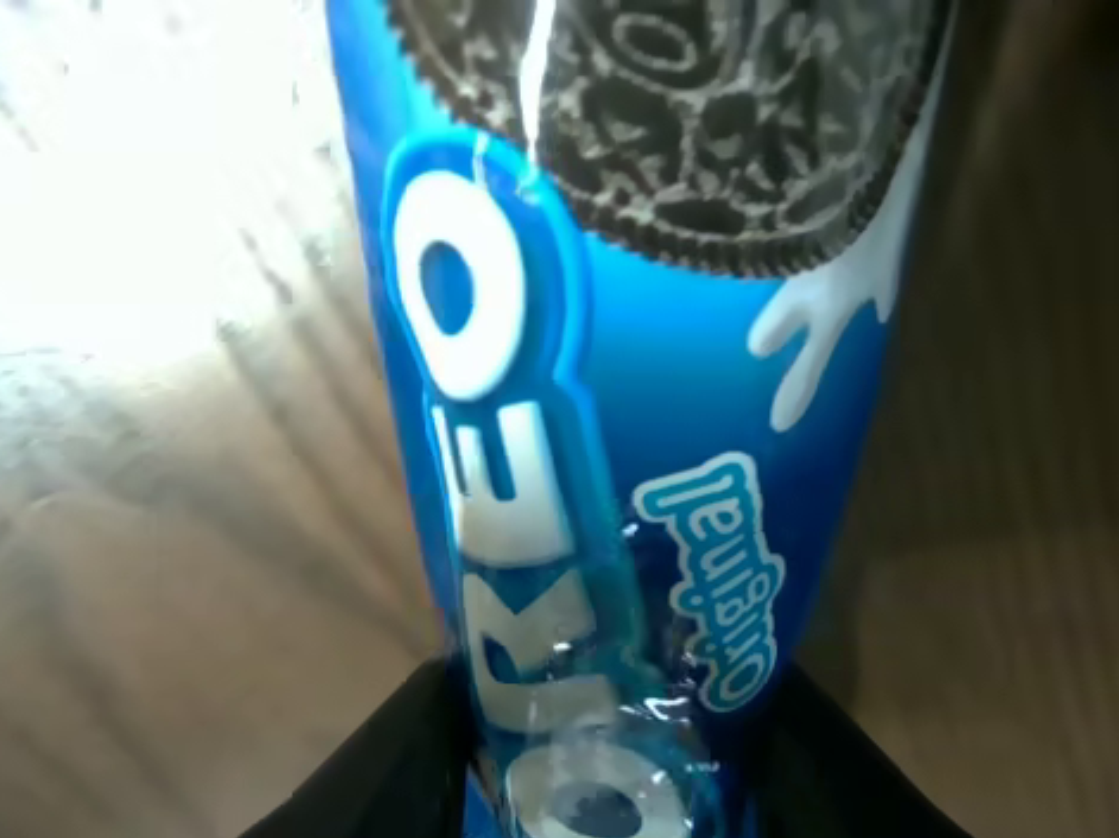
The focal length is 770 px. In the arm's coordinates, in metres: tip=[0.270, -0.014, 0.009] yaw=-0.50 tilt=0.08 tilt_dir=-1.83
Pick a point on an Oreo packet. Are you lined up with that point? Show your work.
Oreo packet: at (621, 475)
Spot straight below the gripper: (593, 572)
Offset right in the picture ≈ 0.001 m
Offset up in the picture ≈ 0.044 m
Picture right, in the arm's axes = (cos(yaw), sin(yaw)) = (cos(-0.50), sin(-0.50)) = (0.878, -0.479)
Picture up, in the arm's axes = (-sin(yaw), cos(yaw)) = (0.479, 0.878)
Move = offset right × picture right + offset up × picture up = 0.001 × (0.878, -0.479) + 0.044 × (0.479, 0.878) = (0.022, 0.038) m
Target = tip + move = (0.270, -0.014) + (0.022, 0.038) = (0.292, 0.024) m
Length of the move = √(0.022² + 0.038²) = 0.044 m
Lined up (within 0.02 m)? 0.044 ≥ 0.02, so no
